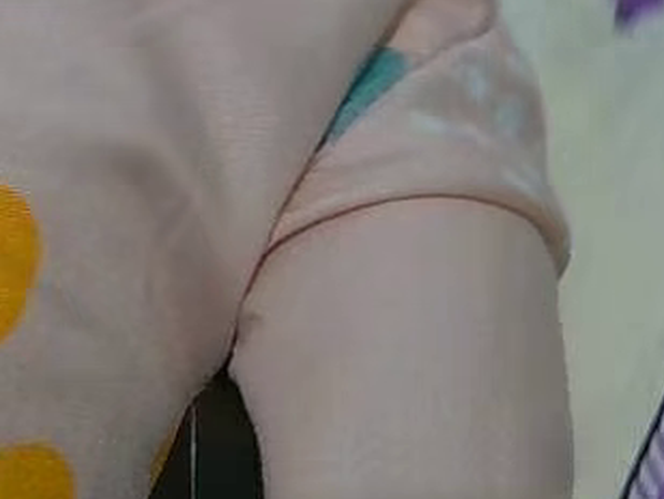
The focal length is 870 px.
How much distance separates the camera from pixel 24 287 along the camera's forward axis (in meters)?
0.080

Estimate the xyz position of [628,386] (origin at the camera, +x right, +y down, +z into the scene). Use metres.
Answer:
(0.127, 0.060, 0.395)

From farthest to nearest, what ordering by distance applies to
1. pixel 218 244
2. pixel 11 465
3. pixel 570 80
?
pixel 570 80
pixel 218 244
pixel 11 465

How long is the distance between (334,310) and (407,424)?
0.018 m

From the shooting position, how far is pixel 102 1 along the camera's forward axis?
0.104m

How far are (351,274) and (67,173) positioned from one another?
32mm

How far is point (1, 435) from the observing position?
75 millimetres

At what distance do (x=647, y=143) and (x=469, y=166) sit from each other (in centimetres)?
42.2

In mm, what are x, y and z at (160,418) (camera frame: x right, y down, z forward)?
(-18, 18, 88)

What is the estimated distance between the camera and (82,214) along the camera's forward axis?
0.087 m

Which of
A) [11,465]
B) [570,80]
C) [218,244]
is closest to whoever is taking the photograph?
[11,465]

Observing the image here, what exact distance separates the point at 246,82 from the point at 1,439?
0.054m

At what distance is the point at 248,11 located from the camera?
115mm

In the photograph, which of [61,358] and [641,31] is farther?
[641,31]

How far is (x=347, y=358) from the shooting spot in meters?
0.087

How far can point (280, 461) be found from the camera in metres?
0.081

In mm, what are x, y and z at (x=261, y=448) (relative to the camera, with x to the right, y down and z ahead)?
(-7, 20, 84)

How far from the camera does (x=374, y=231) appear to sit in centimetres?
10.2

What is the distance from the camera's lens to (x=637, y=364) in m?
0.401

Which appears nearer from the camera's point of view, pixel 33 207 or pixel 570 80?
pixel 33 207

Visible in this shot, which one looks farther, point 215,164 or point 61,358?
point 215,164
